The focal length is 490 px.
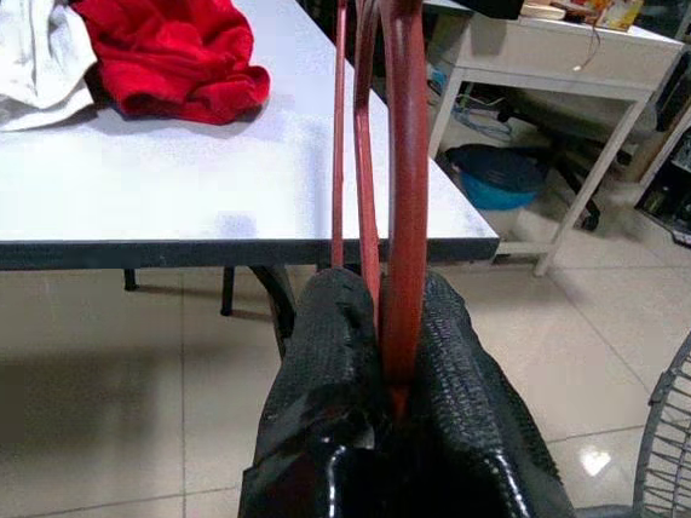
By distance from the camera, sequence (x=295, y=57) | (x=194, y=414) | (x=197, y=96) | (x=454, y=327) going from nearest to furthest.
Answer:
1. (x=454, y=327)
2. (x=197, y=96)
3. (x=295, y=57)
4. (x=194, y=414)

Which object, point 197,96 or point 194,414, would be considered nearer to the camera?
point 197,96

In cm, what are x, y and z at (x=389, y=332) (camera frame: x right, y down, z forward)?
(0.6, 1.0, 6.4)

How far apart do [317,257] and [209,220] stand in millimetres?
59

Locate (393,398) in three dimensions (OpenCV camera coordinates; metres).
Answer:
(0.006, 0.019, 0.065)

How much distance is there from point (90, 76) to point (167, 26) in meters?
0.063

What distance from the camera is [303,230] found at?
257 mm

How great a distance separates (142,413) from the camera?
92.9 cm

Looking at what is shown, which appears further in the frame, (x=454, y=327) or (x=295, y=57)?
(x=295, y=57)

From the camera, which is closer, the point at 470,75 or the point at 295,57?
the point at 295,57

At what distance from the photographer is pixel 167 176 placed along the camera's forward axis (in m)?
0.271

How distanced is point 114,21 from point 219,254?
0.179 metres

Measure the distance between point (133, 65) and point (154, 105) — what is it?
0.089ft

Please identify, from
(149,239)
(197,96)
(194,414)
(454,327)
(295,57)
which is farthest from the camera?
(194,414)

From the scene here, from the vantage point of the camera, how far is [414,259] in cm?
6.1

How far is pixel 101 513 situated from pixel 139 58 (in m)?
0.791

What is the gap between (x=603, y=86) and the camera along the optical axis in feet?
3.677

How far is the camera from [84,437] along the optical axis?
879 millimetres

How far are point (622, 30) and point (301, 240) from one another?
116.2 cm

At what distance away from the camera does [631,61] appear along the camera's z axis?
1.095 metres

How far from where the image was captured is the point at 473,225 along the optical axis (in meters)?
0.299

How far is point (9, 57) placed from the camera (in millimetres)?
269

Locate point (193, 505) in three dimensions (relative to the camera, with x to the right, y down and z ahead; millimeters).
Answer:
(-262, 421, 834)
